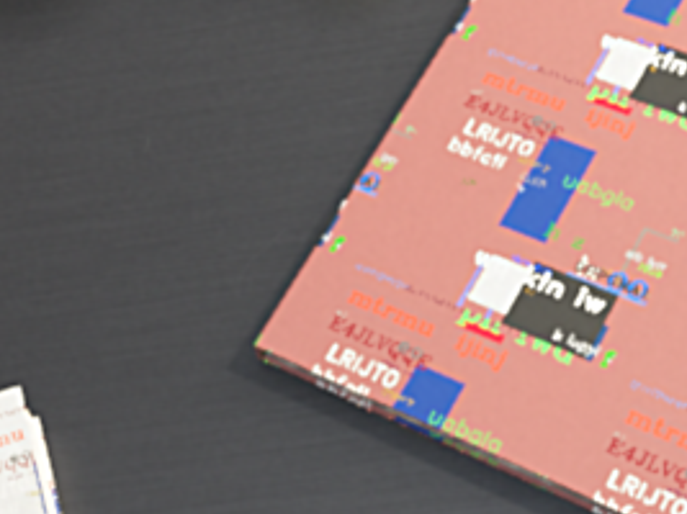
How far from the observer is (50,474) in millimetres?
573

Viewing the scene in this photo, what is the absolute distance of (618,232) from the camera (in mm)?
589

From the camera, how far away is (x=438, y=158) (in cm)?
61.2

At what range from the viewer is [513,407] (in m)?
0.56
